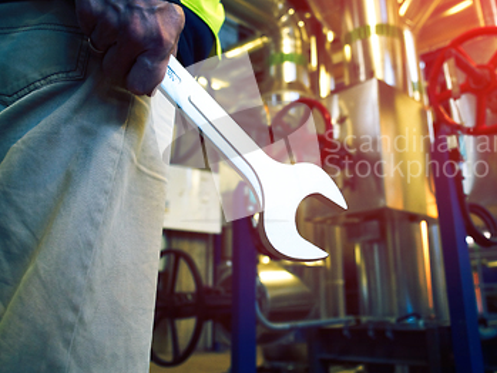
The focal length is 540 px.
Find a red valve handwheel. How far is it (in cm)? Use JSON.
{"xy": [486, 80], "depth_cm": 120.7}
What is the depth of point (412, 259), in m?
1.517
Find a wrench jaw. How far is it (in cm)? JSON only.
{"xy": [286, 209], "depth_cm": 57.9}
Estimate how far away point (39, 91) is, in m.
0.511
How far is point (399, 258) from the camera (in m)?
1.506
